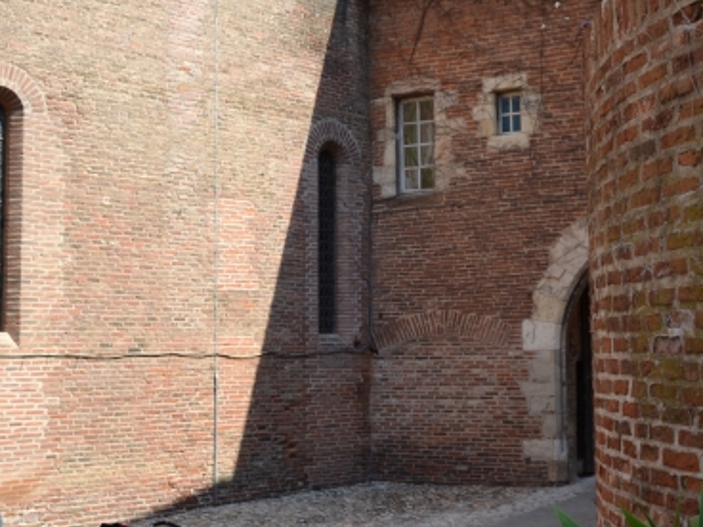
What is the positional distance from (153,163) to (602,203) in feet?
34.2

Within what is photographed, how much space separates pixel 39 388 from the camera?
12.8 meters

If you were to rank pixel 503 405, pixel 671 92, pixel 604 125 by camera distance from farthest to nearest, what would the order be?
pixel 503 405 → pixel 604 125 → pixel 671 92

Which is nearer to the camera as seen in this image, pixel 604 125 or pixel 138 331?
pixel 604 125

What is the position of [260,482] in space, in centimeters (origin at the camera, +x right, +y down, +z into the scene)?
(-120, 289, 1561)

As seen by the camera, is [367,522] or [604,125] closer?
[604,125]

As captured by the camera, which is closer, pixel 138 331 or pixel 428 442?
pixel 138 331

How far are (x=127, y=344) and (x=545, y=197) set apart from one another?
239 inches

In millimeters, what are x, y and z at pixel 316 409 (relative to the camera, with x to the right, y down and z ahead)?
(-495, 2030, 16456)

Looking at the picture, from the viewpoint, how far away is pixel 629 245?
3980mm

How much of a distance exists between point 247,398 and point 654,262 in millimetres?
12080

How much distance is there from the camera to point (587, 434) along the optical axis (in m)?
17.2

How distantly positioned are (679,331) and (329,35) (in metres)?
14.0

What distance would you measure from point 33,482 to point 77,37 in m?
5.04

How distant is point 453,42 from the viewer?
1699cm

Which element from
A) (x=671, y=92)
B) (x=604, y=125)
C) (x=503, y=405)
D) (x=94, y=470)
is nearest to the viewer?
(x=671, y=92)

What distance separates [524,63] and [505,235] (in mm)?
2383

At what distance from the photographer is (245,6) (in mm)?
15686

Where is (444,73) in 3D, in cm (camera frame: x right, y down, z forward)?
(133, -273, 1708)

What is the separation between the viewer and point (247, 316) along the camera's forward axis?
1549cm

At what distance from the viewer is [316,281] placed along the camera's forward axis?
54.3 ft

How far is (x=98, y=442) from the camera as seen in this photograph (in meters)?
13.4

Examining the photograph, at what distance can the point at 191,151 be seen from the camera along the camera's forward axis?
48.5 ft
